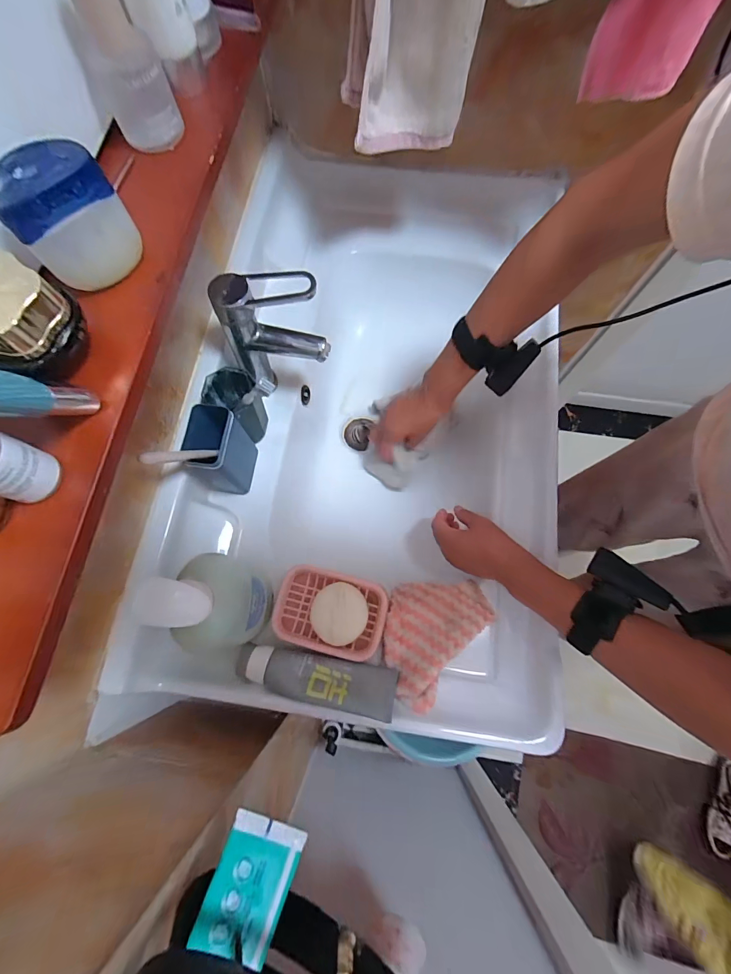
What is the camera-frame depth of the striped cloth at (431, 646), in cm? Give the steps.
Edge pixels: (425, 582), (425, 714)
Physical span parallel to the image plane ~ 15.5 cm
Apparent span = 714 - 582 = 132 px
Focal length ~ 390 px
Distance = focal length * physical span / apparent span = 390 * 15.5 / 132 = 45.8 cm
